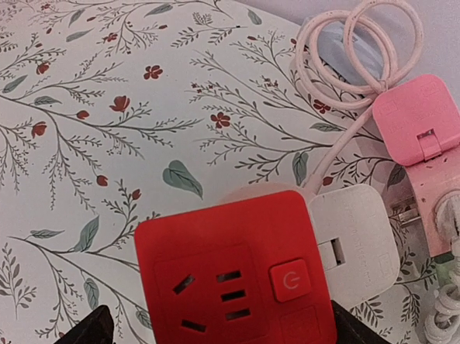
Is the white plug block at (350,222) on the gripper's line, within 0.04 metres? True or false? False.
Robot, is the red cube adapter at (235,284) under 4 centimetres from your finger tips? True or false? True.
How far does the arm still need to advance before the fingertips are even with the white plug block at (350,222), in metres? Roughly 0.046 metres.
